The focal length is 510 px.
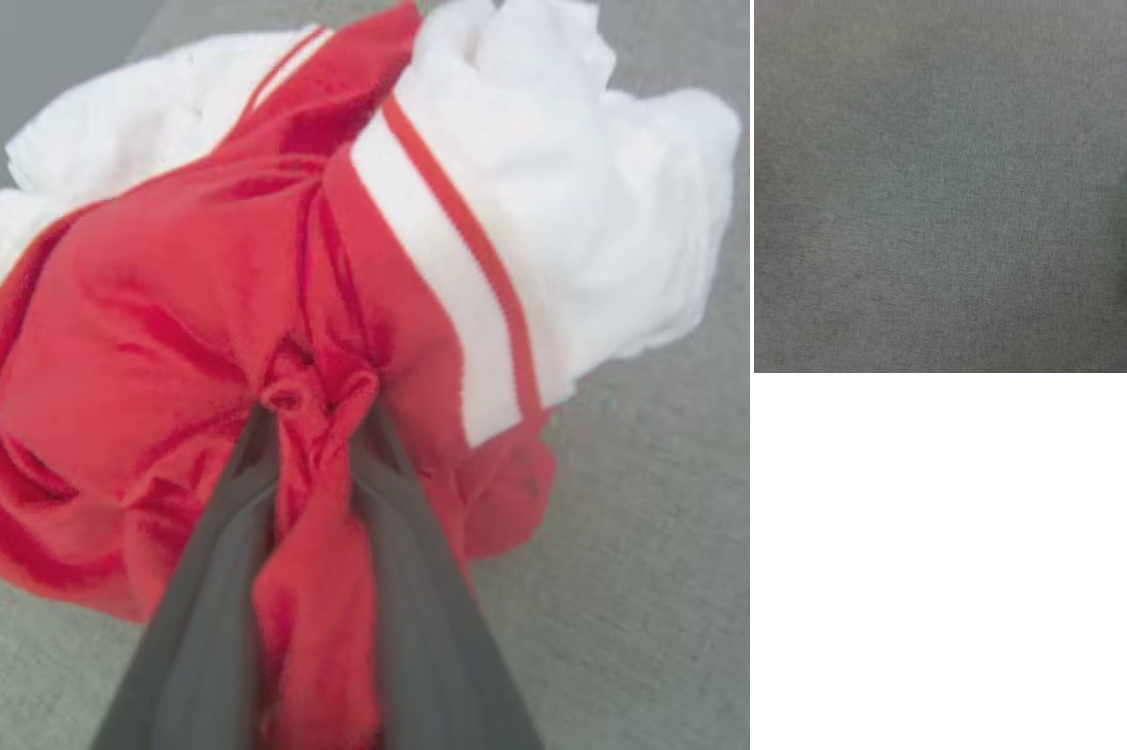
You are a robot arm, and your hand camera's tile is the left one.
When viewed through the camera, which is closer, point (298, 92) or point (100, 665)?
point (298, 92)

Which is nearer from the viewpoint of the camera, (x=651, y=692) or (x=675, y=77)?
(x=651, y=692)

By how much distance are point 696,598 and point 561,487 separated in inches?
1.78

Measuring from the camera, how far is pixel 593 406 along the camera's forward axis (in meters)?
0.157

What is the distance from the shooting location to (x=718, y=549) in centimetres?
14.6

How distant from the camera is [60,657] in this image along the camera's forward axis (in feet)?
0.528

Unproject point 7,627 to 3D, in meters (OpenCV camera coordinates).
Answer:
(-0.123, 0.085, 0.162)

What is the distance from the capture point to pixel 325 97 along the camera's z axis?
0.127 metres

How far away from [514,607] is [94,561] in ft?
0.397

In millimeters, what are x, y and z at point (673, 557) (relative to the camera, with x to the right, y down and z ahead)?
(83, 51, 147)

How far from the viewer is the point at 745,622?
14.2 cm

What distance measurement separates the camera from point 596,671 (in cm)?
14.3

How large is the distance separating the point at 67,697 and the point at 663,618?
0.184 m

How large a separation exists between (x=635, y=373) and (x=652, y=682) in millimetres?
86

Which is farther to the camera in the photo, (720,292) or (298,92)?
(720,292)

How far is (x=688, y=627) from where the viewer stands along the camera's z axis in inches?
5.63

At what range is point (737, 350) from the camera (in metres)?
0.157

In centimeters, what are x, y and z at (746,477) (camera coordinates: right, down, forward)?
(10.5, 2.9, 14.9)

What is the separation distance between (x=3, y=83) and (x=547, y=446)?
0.542 metres

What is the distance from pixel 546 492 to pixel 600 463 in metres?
0.019

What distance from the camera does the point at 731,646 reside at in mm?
141
